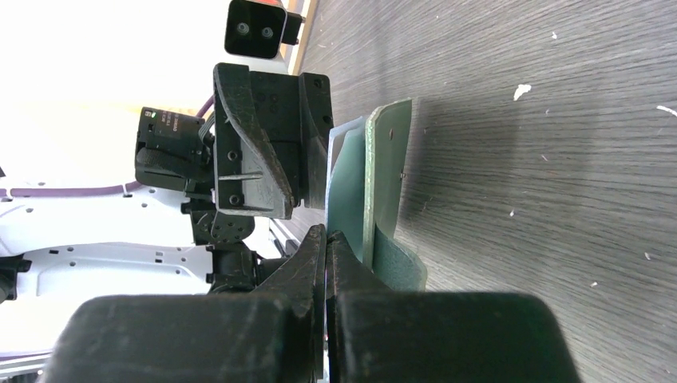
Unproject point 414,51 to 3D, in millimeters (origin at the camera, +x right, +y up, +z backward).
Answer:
(61, 110, -262)

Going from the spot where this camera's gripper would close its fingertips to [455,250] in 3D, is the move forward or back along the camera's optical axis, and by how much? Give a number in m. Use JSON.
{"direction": "forward", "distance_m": 0.071}

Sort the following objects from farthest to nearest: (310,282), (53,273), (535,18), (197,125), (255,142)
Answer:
1. (53,273)
2. (197,125)
3. (255,142)
4. (535,18)
5. (310,282)

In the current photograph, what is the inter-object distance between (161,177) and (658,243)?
1.097ft

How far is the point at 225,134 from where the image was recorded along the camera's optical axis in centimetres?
23.1

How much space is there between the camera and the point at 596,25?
5.50 inches

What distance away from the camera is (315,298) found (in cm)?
7.5

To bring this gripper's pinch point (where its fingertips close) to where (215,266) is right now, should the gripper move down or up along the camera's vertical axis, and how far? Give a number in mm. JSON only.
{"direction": "down", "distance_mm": 78}

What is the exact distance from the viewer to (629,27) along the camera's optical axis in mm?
129

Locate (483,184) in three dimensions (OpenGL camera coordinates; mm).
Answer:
(86, 6, -198)

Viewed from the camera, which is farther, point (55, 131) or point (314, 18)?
point (55, 131)

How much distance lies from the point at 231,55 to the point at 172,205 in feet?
0.560

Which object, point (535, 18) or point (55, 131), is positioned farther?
point (55, 131)

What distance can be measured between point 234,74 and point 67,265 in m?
0.329

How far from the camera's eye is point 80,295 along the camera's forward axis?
405mm

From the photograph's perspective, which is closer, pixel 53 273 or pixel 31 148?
pixel 53 273

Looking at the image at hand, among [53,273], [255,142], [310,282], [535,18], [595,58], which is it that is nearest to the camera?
[310,282]

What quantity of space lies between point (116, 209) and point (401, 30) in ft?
1.059

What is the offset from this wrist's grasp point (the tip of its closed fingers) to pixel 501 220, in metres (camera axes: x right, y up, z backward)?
(0.093, 0.005, -0.036)

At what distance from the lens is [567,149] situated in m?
0.152

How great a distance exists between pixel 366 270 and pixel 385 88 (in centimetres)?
24.1

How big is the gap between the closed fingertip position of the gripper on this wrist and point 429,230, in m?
0.121

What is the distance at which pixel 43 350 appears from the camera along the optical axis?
0.654 metres

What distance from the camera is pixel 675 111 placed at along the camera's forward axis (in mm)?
117

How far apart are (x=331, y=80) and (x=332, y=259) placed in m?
0.368

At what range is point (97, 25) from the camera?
0.626m

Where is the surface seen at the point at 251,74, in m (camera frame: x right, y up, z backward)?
(-0.058, 0.086, -0.244)
